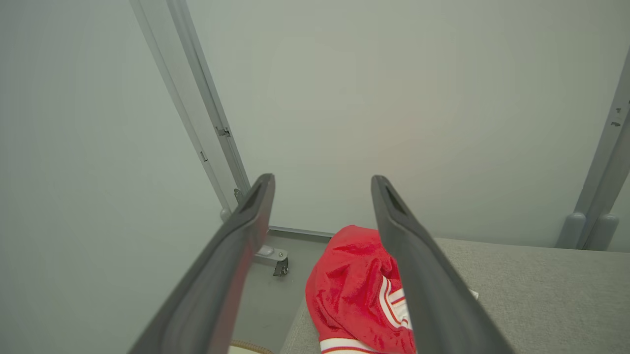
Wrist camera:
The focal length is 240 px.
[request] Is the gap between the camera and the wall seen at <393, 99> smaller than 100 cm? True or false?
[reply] true
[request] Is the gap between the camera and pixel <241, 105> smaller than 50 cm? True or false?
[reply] false
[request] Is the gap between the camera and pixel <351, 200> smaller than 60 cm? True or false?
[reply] false
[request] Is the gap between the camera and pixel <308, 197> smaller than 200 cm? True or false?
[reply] true
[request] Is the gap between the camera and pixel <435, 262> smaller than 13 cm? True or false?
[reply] true
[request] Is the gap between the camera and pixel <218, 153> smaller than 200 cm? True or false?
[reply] true
